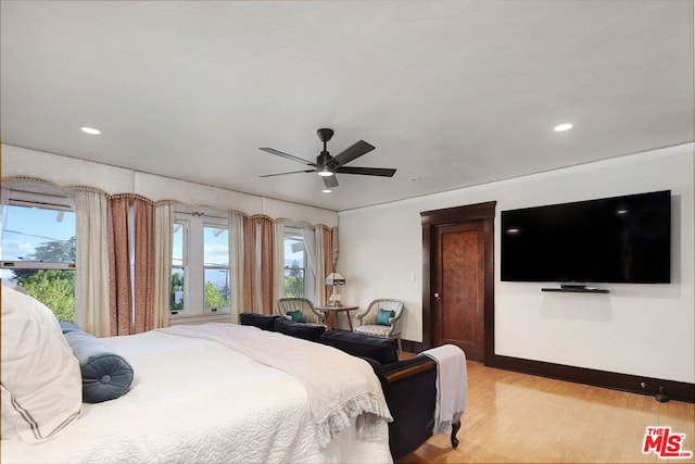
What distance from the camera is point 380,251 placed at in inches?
228

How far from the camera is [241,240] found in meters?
4.91

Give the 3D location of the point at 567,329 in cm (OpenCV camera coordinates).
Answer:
(235, 104, 380)

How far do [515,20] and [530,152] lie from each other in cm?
198

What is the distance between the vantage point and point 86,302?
3461 millimetres

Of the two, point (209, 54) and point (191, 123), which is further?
point (191, 123)

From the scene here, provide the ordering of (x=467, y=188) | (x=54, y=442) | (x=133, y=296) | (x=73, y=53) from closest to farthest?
(x=54, y=442)
(x=73, y=53)
(x=133, y=296)
(x=467, y=188)

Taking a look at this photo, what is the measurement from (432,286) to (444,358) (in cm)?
284

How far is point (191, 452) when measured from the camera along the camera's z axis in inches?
49.8

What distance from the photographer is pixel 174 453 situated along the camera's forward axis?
4.06ft

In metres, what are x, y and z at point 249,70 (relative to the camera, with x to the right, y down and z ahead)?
(-0.56, -0.92, 2.03)

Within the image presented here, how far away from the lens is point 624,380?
3.41 metres

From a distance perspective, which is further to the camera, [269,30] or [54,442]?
[269,30]

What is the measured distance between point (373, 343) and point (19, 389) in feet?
5.38

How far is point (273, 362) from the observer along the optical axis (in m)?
1.93

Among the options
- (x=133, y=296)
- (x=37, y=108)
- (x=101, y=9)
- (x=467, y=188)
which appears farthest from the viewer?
(x=467, y=188)

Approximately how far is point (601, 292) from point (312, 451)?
3334 millimetres

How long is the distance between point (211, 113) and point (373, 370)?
80.8 inches

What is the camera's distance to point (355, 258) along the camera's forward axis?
617 centimetres

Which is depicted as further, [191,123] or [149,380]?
[191,123]

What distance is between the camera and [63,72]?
6.61 ft

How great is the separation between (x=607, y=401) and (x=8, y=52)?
463 cm

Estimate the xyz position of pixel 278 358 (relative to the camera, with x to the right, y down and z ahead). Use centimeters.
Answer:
(-39, 71, 202)
